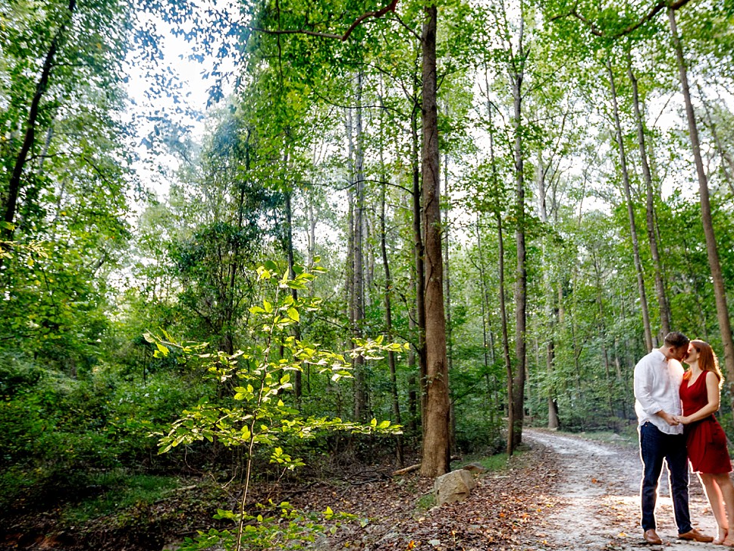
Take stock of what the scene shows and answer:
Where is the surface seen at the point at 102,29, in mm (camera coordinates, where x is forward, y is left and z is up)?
(7206, 3921, 3773)

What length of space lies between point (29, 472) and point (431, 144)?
9385 millimetres

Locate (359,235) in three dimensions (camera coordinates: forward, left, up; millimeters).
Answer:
(15929, 84, 1478)

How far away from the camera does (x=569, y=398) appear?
2485 centimetres

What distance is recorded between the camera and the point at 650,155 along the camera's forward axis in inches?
592

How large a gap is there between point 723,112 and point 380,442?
61.2 ft

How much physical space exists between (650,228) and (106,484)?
14.4m

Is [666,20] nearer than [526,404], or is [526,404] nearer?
[666,20]

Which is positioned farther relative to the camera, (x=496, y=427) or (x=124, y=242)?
(x=496, y=427)

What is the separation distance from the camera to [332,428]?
3645mm

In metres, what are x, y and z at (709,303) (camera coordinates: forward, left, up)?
(12.74, -11.04, -0.89)

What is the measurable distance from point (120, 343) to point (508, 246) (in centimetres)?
1363

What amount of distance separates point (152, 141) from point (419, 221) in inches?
210

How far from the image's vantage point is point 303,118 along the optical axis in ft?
34.5

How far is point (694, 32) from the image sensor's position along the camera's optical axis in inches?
374

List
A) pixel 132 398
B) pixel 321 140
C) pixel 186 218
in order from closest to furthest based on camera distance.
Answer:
1. pixel 132 398
2. pixel 186 218
3. pixel 321 140

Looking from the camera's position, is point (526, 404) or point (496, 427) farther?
point (526, 404)

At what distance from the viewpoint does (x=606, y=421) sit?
2343 cm

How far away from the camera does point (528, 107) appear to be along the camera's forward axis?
57.0 feet

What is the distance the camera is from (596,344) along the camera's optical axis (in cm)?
2334

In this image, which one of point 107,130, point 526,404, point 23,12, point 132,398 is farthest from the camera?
point 526,404

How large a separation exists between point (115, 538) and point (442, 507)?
5.47 metres

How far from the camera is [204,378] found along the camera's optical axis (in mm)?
10973
